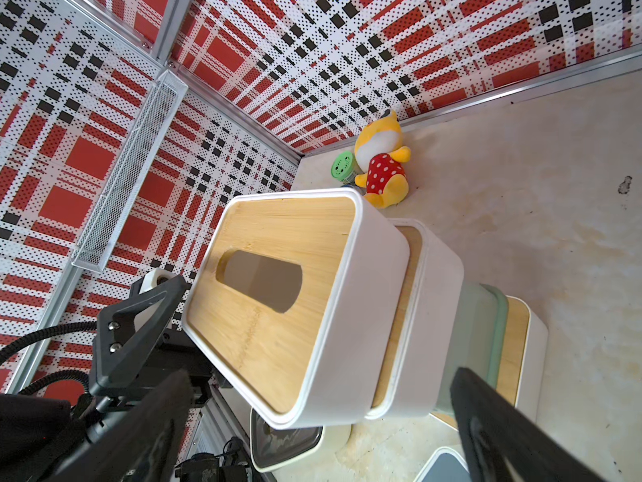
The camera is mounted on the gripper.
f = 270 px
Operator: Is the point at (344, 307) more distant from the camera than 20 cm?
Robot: no
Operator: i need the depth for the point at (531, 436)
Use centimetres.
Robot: 6.9 cm
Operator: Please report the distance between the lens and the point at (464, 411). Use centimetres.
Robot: 9.2 cm
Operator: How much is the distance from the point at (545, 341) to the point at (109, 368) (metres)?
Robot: 0.414 m
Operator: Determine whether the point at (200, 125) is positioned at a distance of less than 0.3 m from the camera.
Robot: no
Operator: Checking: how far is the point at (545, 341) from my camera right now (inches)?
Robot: 11.9 in
